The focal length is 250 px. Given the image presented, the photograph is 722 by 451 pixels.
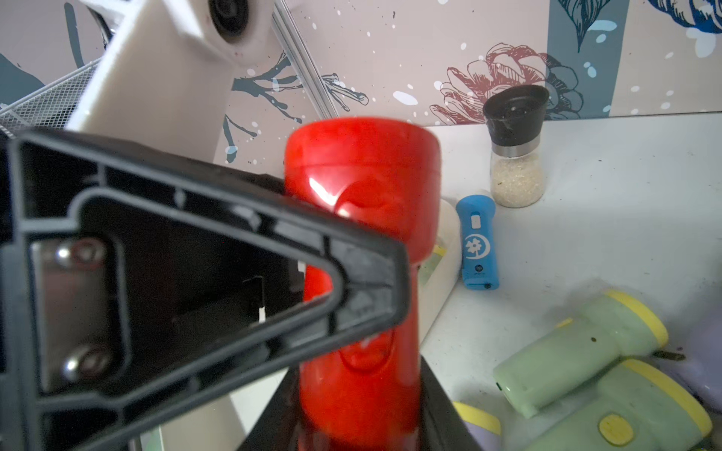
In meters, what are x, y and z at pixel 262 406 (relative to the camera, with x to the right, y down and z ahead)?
(-0.119, 0.211, 0.311)

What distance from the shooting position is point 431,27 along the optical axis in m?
0.470

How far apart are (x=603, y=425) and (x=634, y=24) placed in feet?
1.461

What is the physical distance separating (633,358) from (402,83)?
1.857 ft

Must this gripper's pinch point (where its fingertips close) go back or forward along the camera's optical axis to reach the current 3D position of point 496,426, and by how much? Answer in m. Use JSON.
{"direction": "forward", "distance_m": 0.093}

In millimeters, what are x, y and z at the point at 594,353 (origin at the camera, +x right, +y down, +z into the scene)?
(177, 92, 190)

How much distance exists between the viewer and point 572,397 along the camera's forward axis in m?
0.203

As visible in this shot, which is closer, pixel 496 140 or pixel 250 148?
pixel 496 140

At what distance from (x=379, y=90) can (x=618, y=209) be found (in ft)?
1.681

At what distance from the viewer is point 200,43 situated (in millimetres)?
88

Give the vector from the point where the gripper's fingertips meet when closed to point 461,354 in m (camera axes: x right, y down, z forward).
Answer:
(0.104, 0.075, 0.163)

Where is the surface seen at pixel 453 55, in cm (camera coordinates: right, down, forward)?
(17.9, -29.7, 48.1)

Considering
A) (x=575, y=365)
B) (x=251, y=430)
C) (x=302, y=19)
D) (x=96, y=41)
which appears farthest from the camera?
(x=302, y=19)

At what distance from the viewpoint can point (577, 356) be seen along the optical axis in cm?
19.3

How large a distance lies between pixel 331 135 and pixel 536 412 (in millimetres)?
247

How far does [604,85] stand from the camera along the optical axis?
0.380m

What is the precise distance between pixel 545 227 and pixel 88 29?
762 millimetres

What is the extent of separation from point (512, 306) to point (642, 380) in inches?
4.09

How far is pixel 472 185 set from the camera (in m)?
0.400

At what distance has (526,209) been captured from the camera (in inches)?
13.09

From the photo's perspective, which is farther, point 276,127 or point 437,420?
point 276,127

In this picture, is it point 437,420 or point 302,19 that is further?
point 302,19

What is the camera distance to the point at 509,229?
325 mm

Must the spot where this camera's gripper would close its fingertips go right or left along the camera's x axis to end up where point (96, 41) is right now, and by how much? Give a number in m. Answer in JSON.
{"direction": "left", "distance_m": 0.456}

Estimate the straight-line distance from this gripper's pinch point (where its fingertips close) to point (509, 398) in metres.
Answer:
0.180

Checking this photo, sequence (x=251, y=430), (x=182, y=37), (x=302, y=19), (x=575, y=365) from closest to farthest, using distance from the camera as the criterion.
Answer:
(x=251, y=430)
(x=182, y=37)
(x=575, y=365)
(x=302, y=19)

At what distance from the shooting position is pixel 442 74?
0.515m
